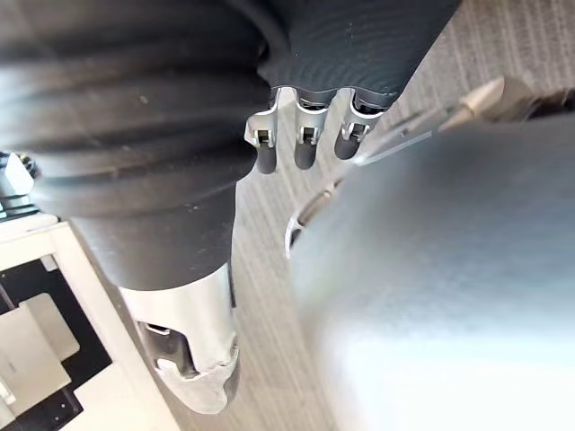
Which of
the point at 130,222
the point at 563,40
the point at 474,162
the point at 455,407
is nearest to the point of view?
the point at 130,222

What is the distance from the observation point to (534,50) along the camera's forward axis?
376 mm

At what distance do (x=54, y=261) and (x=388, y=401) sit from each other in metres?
1.335

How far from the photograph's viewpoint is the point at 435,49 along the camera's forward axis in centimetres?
43.1

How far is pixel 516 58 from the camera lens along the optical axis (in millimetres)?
388

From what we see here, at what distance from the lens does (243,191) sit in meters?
0.713

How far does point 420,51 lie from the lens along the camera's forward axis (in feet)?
0.256

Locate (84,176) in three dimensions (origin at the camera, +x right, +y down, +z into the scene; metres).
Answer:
(-0.034, -0.008, 0.047)

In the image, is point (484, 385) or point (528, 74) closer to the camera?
point (484, 385)

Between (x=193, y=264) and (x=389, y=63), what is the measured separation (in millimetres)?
77

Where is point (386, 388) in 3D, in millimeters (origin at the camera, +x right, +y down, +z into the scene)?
(34, 52, 86)

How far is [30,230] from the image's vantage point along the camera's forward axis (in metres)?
1.026

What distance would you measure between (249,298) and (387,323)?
2.568 feet

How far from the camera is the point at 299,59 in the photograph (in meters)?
0.071

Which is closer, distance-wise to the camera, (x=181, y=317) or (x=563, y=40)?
(x=181, y=317)

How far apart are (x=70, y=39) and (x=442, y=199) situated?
4.28 inches

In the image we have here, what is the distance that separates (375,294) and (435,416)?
38 mm

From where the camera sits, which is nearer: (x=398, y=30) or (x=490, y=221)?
(x=398, y=30)

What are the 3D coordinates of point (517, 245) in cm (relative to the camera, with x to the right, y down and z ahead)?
(6.7, 0.6, 7.6)

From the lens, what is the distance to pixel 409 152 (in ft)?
0.412

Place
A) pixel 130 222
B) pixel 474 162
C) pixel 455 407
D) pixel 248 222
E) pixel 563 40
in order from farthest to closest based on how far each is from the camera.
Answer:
1. pixel 248 222
2. pixel 563 40
3. pixel 474 162
4. pixel 455 407
5. pixel 130 222

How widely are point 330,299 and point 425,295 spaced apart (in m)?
0.036

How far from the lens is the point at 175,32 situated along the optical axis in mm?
37
